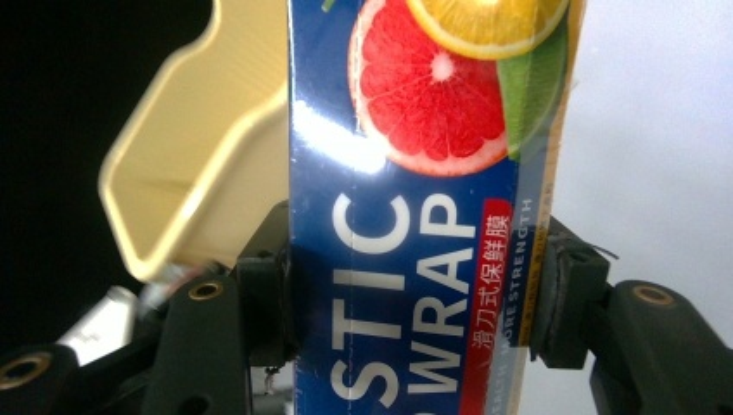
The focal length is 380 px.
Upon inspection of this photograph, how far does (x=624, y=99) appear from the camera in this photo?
10.58 inches

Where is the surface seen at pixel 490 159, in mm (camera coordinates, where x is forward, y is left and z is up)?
(69, -23, 9)

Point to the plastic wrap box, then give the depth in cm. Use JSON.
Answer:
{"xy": [407, 215], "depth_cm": 7.3}

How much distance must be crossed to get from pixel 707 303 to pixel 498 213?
0.23m

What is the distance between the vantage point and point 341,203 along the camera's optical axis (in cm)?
7.5

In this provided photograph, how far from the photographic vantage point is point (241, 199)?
0.31 metres

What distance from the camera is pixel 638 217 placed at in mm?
245

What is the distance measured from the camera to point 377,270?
0.08m

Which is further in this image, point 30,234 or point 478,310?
point 30,234

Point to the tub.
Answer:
[203,173]

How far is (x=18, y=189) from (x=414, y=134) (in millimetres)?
951

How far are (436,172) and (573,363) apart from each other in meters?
0.05

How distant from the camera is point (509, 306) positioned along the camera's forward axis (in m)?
0.08

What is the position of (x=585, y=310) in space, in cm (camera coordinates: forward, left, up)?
(7.2, -4.3, -2.0)

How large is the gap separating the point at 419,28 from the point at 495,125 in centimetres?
2.2

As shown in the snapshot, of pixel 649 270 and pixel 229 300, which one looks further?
pixel 649 270

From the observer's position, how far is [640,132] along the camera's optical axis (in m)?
0.26

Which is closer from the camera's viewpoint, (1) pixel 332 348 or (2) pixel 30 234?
(1) pixel 332 348

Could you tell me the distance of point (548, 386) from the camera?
0.812 feet
